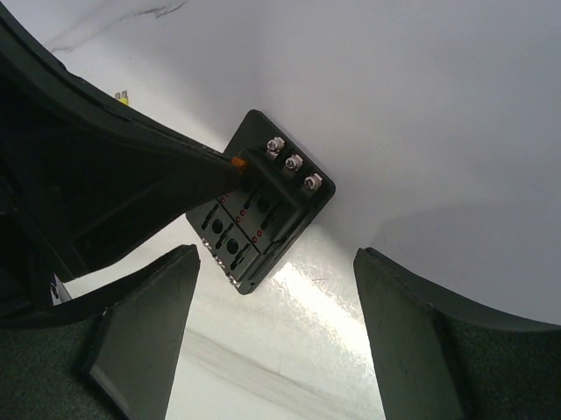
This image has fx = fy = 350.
Estimate depth: the point at column 425, row 68.
Roughly 14.7 centimetres.
I need the depth offset of the point at column 281, row 294 relative to the point at column 132, row 123, please.
Close to 6.7 centimetres.
Which is at less depth: the point at column 354, row 137 or the point at column 25, row 278?
The point at column 25, row 278, it seems.
Give me the direct distance from the point at column 175, row 40 to the point at column 281, row 294.
The distance is about 18.7 centimetres.
I'd like to know the distance between the point at column 376, row 255 and the point at column 132, row 123.
I get 10.2 centimetres.
Measure how much further back the point at column 175, row 40 is relative to the point at column 376, row 255.
The point at column 175, row 40 is farther by 10.8 centimetres.
